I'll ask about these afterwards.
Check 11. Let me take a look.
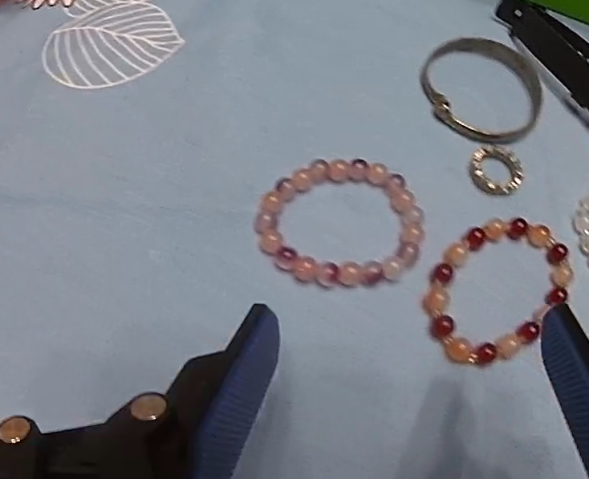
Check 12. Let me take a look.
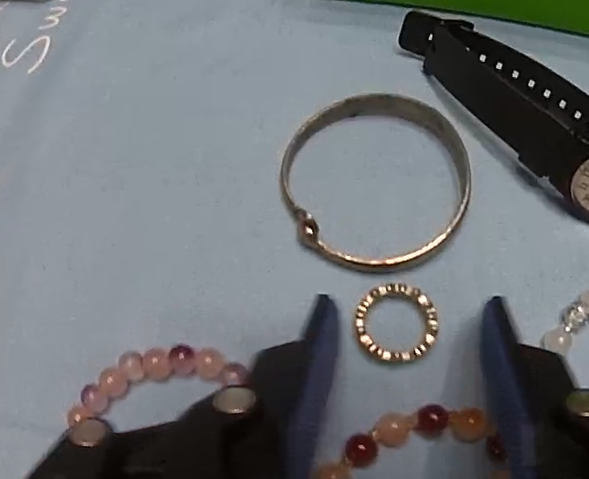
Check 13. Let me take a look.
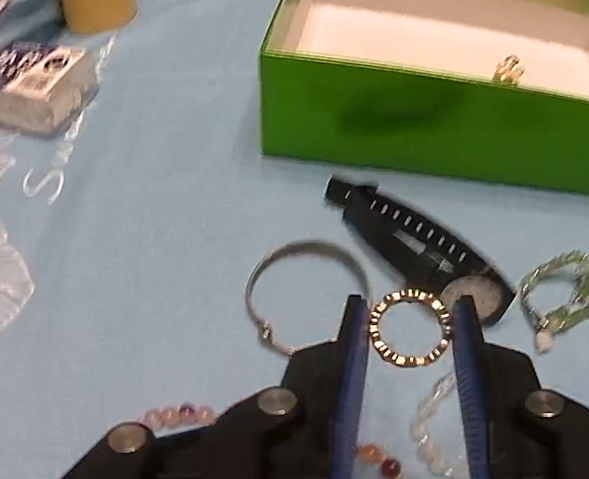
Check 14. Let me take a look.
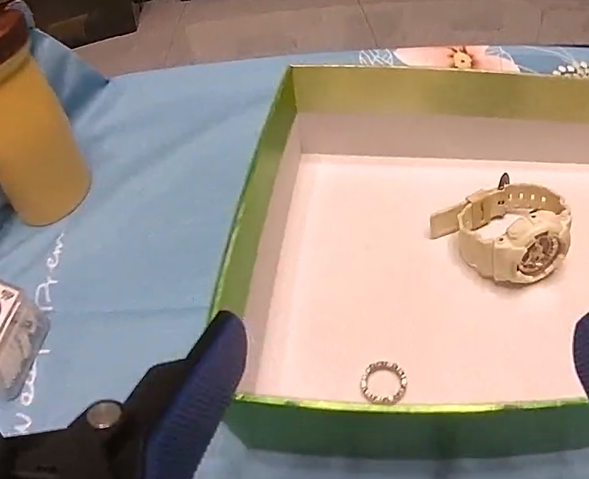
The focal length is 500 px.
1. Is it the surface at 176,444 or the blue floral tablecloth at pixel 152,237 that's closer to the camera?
the surface at 176,444
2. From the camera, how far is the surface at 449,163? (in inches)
12.4 inches
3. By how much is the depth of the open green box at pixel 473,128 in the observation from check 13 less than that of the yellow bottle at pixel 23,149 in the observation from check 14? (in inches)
1.6 inches
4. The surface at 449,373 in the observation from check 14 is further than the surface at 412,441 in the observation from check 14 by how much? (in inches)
2.0 inches
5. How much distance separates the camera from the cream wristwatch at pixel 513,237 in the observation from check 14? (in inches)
9.1 inches
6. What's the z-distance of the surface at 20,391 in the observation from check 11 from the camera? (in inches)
5.8 inches
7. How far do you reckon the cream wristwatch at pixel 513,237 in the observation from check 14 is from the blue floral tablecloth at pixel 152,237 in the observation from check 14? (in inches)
8.5 inches
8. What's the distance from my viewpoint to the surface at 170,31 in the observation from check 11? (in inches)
8.6 inches
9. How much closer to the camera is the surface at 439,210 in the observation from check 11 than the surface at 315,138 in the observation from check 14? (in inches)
5.6 inches
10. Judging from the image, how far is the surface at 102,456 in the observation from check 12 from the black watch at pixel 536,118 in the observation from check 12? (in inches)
5.6 inches
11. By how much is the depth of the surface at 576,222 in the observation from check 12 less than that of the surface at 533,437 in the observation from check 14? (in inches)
1.2 inches
